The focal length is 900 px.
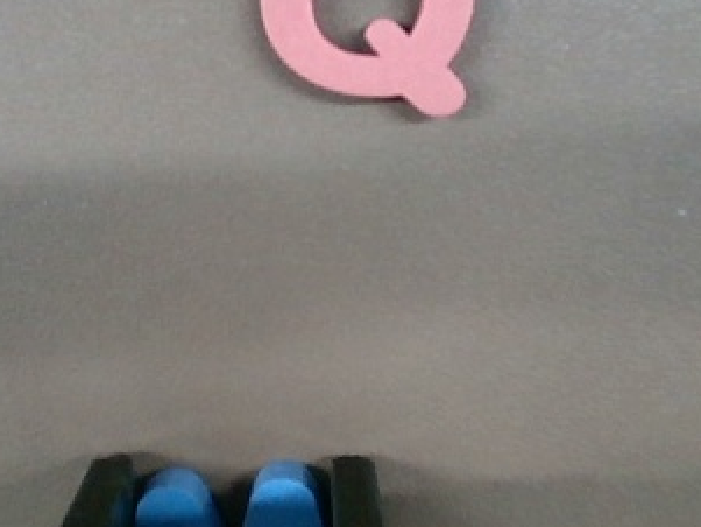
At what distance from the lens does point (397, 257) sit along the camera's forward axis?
5.89 inches

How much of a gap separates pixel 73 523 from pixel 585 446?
84 millimetres

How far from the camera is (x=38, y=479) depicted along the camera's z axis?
0.158 meters

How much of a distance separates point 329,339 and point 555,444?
0.137 feet

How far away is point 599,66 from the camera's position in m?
0.143

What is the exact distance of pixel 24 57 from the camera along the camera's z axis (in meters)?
0.141

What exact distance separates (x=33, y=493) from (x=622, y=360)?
10.3cm

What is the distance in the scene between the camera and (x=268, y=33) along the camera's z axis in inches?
5.29

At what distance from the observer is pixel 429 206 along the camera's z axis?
148 millimetres

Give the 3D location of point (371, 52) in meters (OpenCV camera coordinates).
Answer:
(0.003, -0.034, 0.142)

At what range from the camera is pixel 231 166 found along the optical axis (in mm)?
146

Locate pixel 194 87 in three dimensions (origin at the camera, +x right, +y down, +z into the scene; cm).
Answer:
(-2.5, -2.9, 14.3)

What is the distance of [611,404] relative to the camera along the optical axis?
155 millimetres

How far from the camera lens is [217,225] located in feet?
0.485

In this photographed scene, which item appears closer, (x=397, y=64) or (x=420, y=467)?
(x=397, y=64)

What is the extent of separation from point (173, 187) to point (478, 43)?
54 mm

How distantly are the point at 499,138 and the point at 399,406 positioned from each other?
0.048 meters

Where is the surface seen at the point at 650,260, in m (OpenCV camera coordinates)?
(0.049, -0.001, 0.150)
